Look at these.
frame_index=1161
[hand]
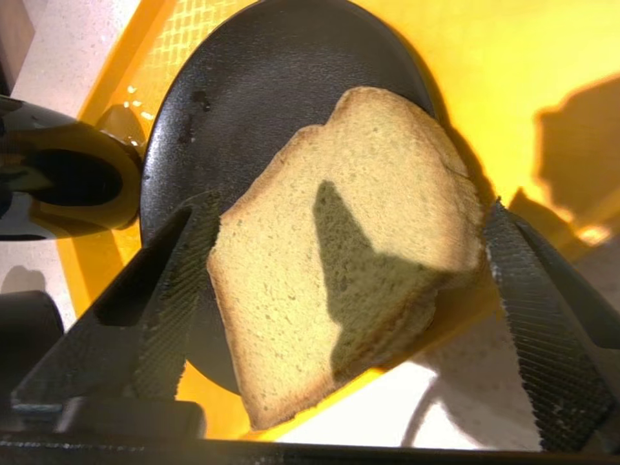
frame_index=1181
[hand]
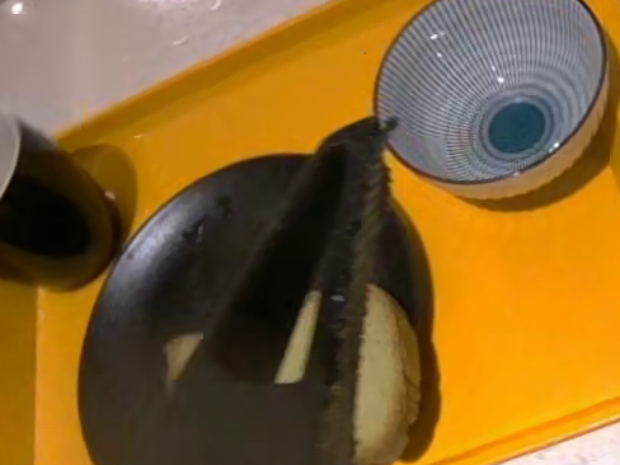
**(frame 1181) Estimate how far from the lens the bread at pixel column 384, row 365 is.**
37.1 centimeters.

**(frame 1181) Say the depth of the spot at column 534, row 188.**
37.6 centimeters.

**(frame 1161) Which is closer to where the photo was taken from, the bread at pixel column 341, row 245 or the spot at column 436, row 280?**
The spot at column 436, row 280.

